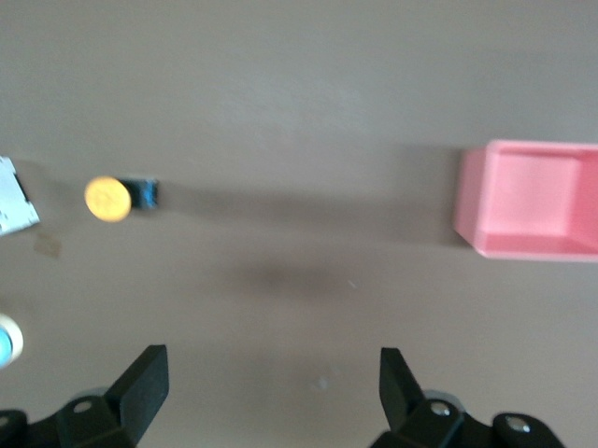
**The pink box at x=537, y=201 from the yellow button at x=108, y=200, distance? Reply in plain English.**
I'd say 451 mm.

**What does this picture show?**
A robot gripper's two black fingers are over a plain greyish surface with a pink container on the right, a small yellow-topped object on the left, and other objects partly visible at the left edge.

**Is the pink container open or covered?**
Open, with no lid

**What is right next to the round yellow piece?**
A small dark blue and black part

